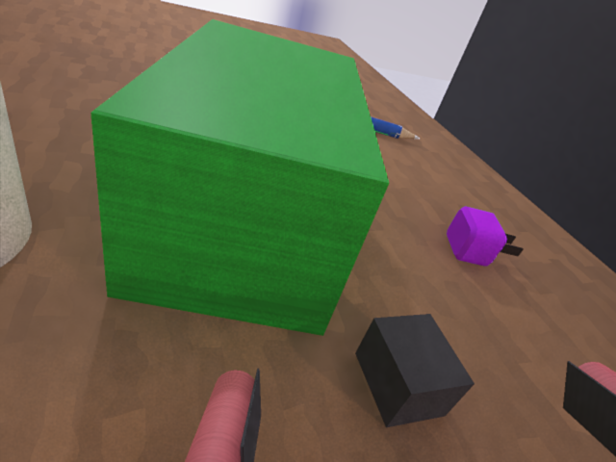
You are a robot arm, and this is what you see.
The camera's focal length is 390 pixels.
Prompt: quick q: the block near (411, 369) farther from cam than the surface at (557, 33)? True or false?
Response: false

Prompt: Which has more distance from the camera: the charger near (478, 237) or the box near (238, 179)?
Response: It would be the charger.

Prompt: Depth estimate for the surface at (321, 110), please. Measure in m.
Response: That's 0.16 m.

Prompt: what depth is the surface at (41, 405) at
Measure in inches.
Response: Looks like 5 in.

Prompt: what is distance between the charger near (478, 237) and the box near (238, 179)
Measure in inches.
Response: It's about 7 in.

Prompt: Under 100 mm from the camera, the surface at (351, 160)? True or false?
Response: false

